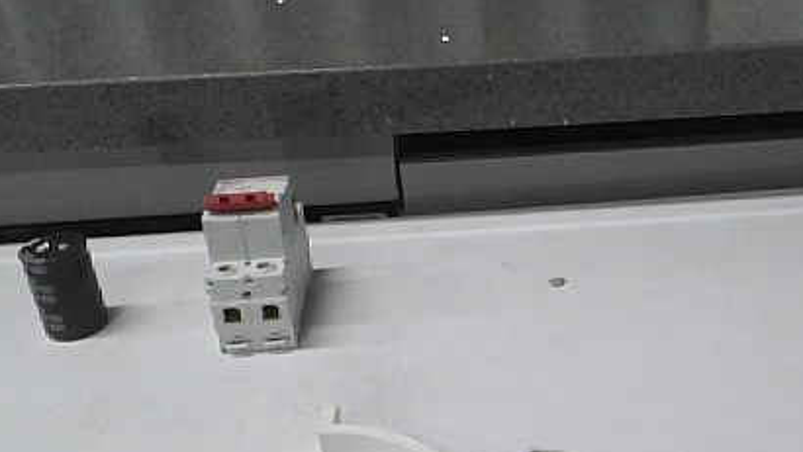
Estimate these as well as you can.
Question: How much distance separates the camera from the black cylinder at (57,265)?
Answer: ~46.0cm

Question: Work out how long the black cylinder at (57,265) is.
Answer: ~5.1cm

